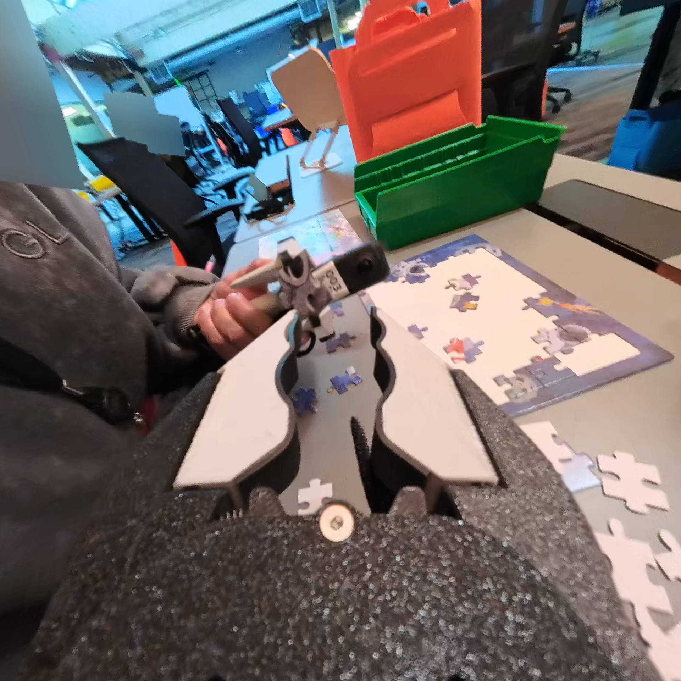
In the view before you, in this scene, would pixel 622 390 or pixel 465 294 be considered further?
pixel 465 294

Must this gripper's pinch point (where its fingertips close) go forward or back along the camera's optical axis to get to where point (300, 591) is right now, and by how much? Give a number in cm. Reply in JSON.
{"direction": "back", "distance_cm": 10.9}

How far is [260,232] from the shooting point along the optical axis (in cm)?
76.5

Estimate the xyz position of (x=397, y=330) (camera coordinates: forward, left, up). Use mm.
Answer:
(115, -23, 4)

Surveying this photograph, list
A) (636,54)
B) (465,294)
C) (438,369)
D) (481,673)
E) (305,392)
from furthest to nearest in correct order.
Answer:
(636,54)
(465,294)
(305,392)
(438,369)
(481,673)

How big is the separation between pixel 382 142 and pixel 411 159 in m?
0.109

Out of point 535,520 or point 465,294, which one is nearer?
point 535,520

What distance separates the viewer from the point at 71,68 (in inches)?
170.97

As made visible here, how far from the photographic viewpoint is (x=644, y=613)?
15.4cm

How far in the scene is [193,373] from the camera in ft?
1.272

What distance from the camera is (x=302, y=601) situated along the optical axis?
43 mm

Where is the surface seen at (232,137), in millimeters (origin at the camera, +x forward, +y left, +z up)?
(3528, 1329, 2503)

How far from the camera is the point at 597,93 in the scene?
2.911m

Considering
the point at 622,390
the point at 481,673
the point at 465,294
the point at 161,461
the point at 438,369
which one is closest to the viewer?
the point at 481,673

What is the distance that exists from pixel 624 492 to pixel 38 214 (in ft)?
1.566

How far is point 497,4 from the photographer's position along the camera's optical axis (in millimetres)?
1027

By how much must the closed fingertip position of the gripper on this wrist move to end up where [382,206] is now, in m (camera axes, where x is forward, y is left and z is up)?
(0.291, -0.065, 0.193)

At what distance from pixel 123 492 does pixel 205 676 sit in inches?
1.52

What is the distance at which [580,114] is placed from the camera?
2625 mm

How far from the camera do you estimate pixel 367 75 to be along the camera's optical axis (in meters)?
0.569

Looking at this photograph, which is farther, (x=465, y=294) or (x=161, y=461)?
(x=465, y=294)

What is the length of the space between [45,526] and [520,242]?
1.919 ft

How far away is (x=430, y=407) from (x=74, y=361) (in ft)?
0.969

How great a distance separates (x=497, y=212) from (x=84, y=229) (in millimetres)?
568

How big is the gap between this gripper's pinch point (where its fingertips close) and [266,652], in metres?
0.128

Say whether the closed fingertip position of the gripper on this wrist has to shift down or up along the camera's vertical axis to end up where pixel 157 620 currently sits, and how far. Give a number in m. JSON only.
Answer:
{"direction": "down", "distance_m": 0.055}

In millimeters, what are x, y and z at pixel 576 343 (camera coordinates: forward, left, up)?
(278, -230, -3)
